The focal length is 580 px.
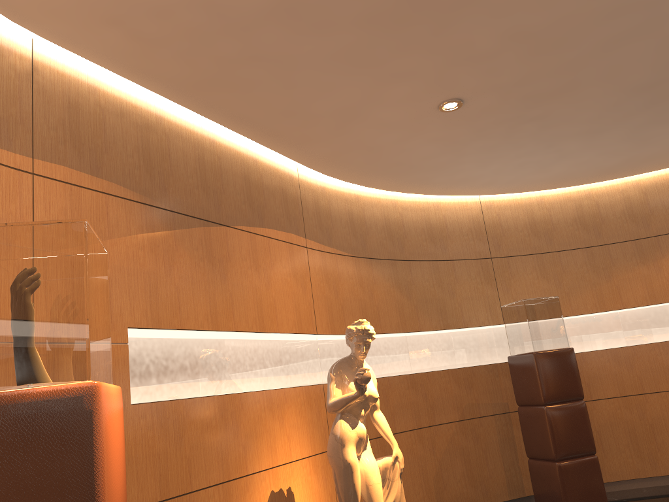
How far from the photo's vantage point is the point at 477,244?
6.50m

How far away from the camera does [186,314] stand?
11.6 ft

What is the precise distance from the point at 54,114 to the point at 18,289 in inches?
64.9

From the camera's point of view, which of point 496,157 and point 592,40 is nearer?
point 592,40

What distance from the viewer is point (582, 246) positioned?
6.62m

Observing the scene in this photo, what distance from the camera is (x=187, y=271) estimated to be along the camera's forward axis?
3637 millimetres

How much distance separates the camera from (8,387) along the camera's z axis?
165 cm

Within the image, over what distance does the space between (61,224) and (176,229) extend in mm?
1851

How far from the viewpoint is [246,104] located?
389 centimetres

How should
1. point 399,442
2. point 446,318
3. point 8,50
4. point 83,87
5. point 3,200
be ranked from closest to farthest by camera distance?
point 3,200, point 8,50, point 83,87, point 399,442, point 446,318

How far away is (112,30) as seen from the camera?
2975 mm

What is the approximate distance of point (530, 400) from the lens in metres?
5.45

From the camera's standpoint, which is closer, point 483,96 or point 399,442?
point 483,96

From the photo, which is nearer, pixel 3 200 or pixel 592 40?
pixel 3 200

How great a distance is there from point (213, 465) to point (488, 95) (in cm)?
312

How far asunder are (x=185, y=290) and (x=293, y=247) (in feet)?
4.46

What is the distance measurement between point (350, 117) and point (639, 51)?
6.54ft

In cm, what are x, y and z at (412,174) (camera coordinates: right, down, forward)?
(76, -74, 561)

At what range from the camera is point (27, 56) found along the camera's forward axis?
2971mm

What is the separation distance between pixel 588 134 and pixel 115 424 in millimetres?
4748

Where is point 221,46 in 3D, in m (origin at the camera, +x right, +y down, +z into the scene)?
(-0.63, -1.14, 3.22)

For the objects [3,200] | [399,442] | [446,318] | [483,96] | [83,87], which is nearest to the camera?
[3,200]

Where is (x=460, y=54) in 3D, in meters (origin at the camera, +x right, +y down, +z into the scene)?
(0.79, -1.23, 3.62)
